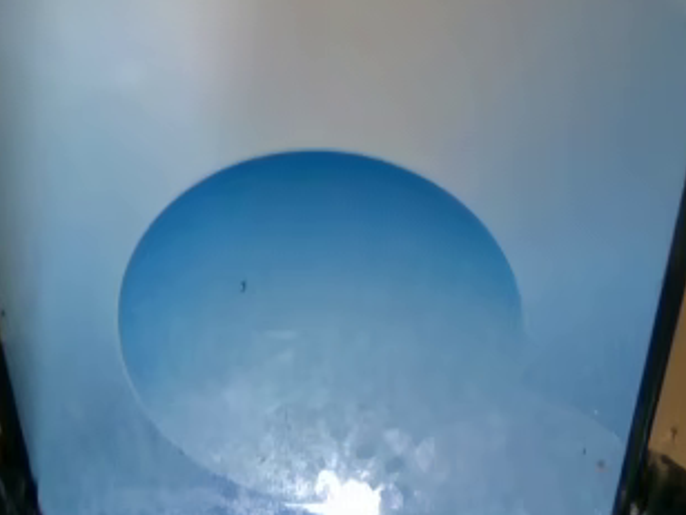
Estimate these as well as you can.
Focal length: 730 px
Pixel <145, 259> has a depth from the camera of 7.3 cm.
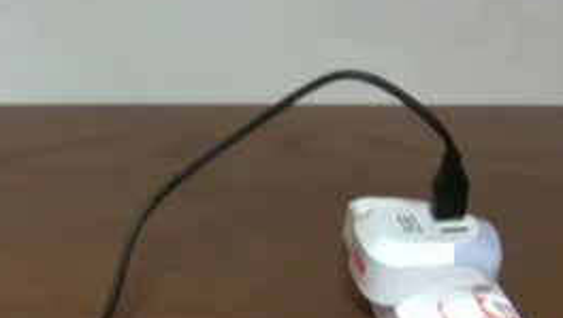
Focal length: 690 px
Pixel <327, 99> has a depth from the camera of 64.2 cm.
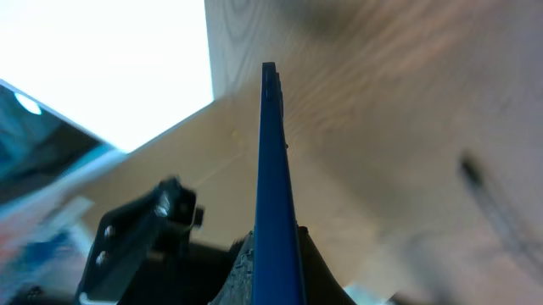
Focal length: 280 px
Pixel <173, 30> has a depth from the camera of 55.4 cm.
